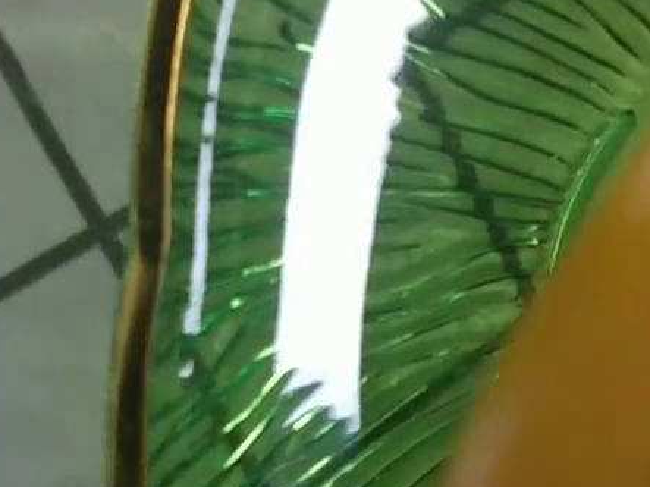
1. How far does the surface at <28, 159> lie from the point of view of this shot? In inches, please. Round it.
6 inches
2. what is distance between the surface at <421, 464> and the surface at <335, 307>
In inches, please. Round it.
1 inch
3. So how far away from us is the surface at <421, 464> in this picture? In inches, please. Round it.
7 inches
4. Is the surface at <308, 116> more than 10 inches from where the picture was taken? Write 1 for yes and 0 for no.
0
